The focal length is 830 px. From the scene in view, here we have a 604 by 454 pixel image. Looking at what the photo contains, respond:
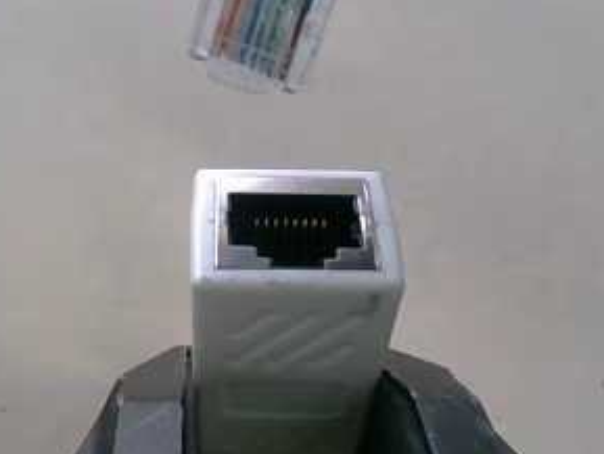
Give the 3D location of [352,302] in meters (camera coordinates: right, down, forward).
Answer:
(0.005, 0.007, 0.081)

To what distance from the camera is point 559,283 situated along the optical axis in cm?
14.6

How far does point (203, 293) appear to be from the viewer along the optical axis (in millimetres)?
80

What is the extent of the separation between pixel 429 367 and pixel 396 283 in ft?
0.048

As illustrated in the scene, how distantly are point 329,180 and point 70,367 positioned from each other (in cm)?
4.7

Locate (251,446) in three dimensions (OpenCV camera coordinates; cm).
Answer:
(-0.6, 2.5, 9.2)

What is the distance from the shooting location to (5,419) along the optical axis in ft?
0.343

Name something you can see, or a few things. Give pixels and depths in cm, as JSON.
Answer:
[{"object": "white coupler", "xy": [293, 319], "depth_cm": 8.2}]

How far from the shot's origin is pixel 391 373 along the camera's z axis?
88mm

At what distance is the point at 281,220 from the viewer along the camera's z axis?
3.44 inches

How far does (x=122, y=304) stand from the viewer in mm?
119

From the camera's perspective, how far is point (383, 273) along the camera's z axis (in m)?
0.082

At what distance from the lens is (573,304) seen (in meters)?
0.144
